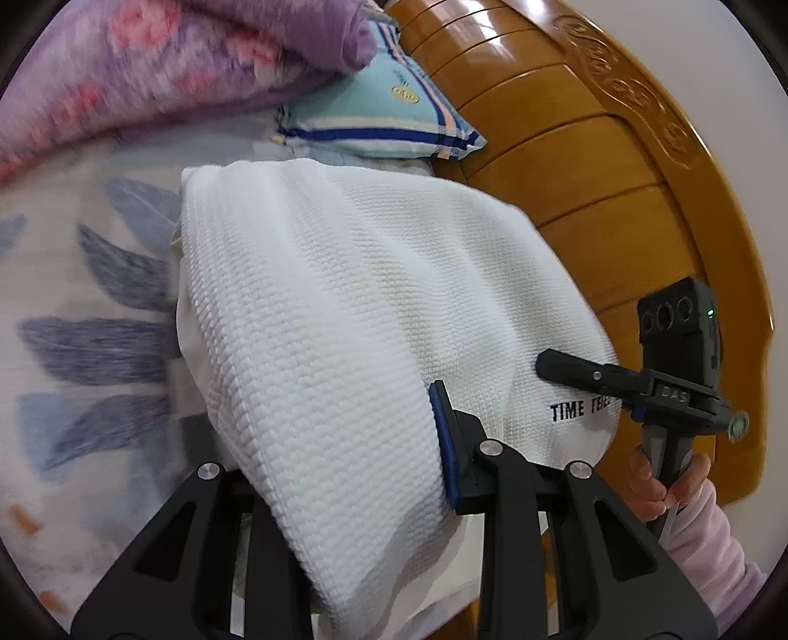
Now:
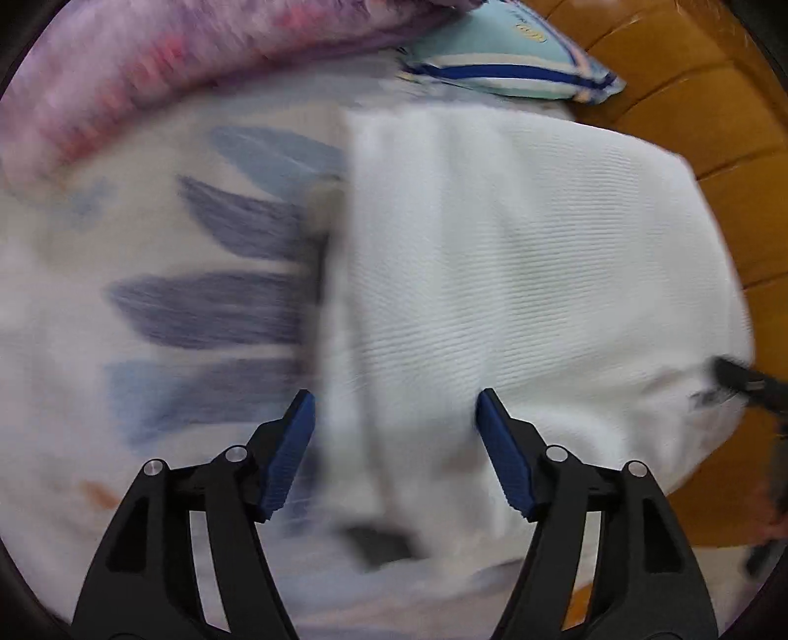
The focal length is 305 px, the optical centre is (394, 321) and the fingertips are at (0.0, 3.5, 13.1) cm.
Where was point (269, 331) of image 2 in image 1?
[147, 372]
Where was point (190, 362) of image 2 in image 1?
[87, 396]
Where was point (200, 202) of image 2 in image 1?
[93, 252]
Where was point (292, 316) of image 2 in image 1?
[163, 359]
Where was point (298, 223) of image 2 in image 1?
[168, 279]
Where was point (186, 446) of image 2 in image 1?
[83, 473]
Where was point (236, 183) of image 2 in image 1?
[123, 238]
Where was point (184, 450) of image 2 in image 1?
[81, 478]
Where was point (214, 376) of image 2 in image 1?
[105, 409]
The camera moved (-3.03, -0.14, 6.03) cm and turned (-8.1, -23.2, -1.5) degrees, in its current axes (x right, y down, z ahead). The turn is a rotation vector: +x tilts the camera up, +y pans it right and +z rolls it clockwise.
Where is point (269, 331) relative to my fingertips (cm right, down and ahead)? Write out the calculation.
In image 1: (147, 372)
Lens distortion: too large to triangulate
Estimated depth ≈ 23.2 cm
Right of the camera ≈ -10.1 cm
Down from the camera ≈ 0.8 cm
From the fingertips = (right, down, depth) - fingertips = (-10.1, 0.8, 23.2) - (0.0, 3.5, 13.1) = (-10.1, -2.7, 10.1) cm
Would the fingertips close on that exact spot? no
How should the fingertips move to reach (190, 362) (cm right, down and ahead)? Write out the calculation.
In image 1: (87, 396)
Lens distortion: too large to triangulate
Estimated depth ≈ 20.6 cm
Right of the camera ≈ -16.6 cm
Down from the camera ≈ 3.3 cm
From the fingertips = (right, down, depth) - fingertips = (-16.6, 3.3, 20.6) - (0.0, 3.5, 13.1) = (-16.6, -0.2, 7.5) cm
Would the fingertips close on that exact spot? no
